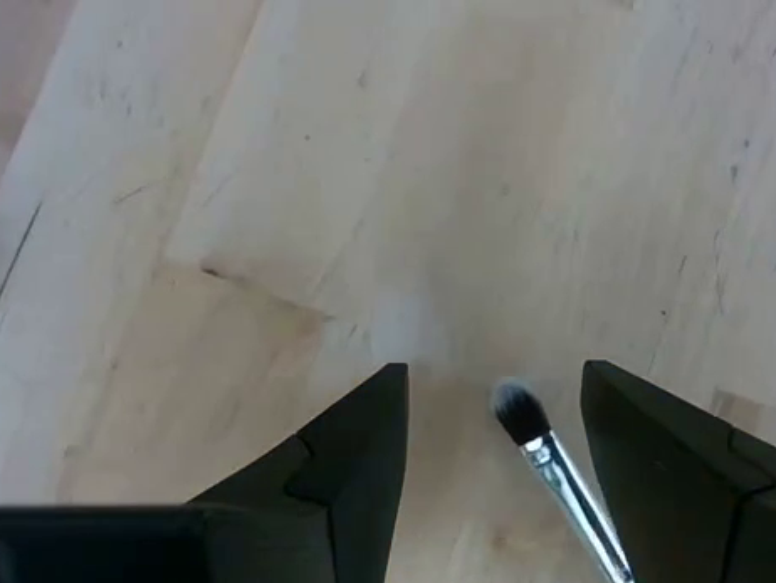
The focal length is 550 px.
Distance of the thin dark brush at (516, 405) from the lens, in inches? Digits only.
5
